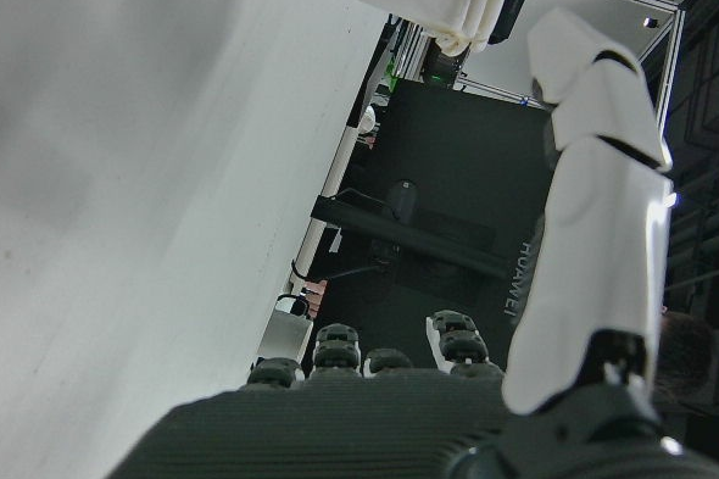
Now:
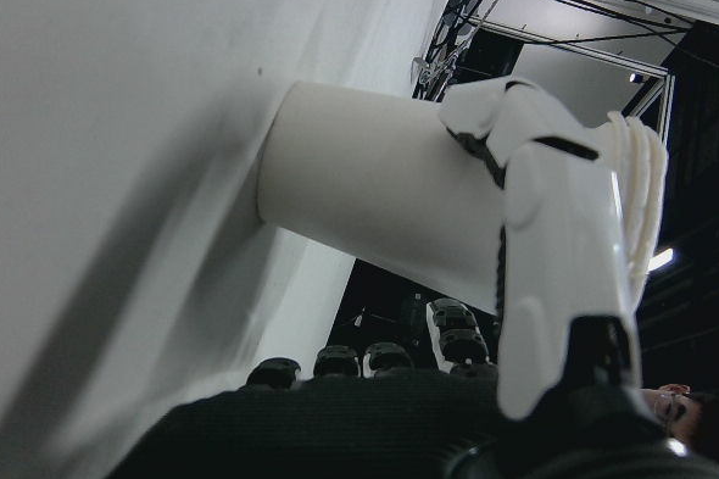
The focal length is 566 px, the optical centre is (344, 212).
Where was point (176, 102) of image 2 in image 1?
out of view
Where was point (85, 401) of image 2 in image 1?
out of view
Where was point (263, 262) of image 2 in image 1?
[229, 1]
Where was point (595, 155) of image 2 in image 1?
on the gripper
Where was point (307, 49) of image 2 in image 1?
out of view
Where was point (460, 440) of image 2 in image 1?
on the gripper
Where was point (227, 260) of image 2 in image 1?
out of view
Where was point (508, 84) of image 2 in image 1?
on the gripper
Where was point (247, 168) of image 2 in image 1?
out of view
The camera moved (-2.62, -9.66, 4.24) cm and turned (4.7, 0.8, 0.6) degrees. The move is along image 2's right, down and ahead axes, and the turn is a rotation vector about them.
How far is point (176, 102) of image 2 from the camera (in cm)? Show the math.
Same point in image 1: out of view, so can't triangulate
Depth by eye ≈ 11.8 cm
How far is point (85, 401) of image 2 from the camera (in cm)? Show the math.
Same point in image 1: out of view, so can't triangulate
Depth by eye ≈ 11.8 cm
